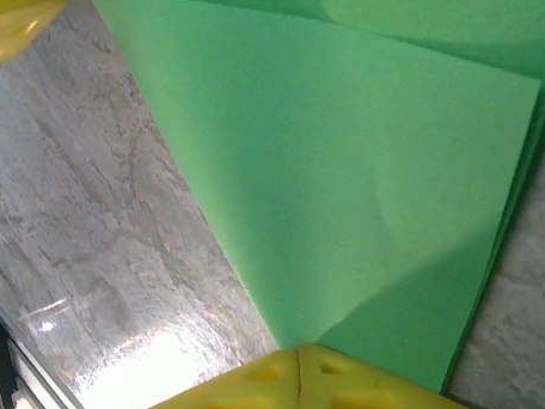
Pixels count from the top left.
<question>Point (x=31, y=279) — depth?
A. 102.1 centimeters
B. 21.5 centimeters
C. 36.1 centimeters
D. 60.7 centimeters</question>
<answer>B. 21.5 centimeters</answer>
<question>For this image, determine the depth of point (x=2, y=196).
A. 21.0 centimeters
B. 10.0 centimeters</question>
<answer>A. 21.0 centimeters</answer>
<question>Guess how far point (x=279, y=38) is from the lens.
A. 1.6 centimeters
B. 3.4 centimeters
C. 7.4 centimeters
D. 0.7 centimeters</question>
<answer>C. 7.4 centimeters</answer>
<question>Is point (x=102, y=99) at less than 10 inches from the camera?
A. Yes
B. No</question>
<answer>A. Yes</answer>
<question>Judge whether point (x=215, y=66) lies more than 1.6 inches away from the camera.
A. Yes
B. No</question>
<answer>A. Yes</answer>
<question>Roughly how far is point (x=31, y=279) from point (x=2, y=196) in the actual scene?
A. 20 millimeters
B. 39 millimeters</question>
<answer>B. 39 millimeters</answer>
